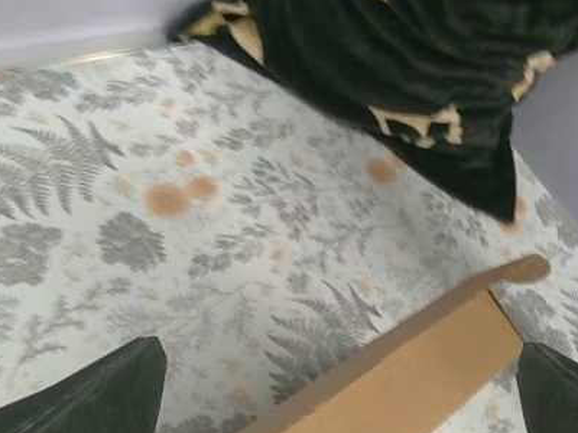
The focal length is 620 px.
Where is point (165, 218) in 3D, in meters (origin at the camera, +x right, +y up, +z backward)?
(-0.115, -0.003, -0.605)

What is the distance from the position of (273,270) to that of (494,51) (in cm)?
35.1

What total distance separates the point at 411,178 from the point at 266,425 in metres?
0.462

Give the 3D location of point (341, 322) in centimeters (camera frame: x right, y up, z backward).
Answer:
(5.3, -10.6, -61.0)

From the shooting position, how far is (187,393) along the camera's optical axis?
0.519 metres

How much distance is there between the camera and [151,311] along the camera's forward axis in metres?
0.548

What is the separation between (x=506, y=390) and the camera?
63.5cm

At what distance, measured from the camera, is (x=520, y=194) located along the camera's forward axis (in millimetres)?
821

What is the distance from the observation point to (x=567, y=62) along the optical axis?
2.740 feet

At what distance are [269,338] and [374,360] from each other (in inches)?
8.17

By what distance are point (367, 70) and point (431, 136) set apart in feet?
0.373

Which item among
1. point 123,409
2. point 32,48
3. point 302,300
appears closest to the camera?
point 123,409

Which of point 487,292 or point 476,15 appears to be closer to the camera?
point 487,292

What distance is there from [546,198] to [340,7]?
385mm

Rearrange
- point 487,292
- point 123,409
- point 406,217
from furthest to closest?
point 406,217 → point 487,292 → point 123,409

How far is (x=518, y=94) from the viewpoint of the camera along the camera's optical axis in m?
0.808

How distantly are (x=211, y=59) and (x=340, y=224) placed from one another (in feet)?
0.805

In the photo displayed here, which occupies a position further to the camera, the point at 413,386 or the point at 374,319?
the point at 374,319

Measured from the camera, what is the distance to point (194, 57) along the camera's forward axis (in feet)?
2.416

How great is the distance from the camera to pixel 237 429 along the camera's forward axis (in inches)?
20.35

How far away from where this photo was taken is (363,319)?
620mm

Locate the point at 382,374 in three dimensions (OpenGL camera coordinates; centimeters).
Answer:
(5.8, -9.7, -37.2)

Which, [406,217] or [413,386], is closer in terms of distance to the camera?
[413,386]
